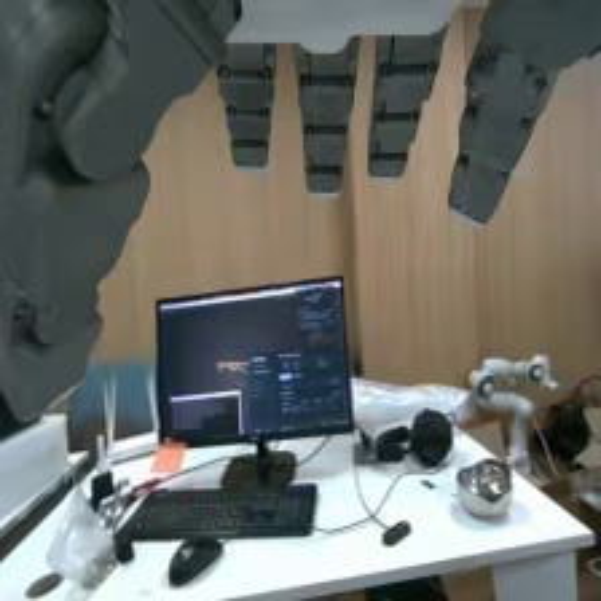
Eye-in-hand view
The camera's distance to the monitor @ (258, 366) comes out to 103.5 centimeters.
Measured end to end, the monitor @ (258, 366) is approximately 53.4 centimeters.
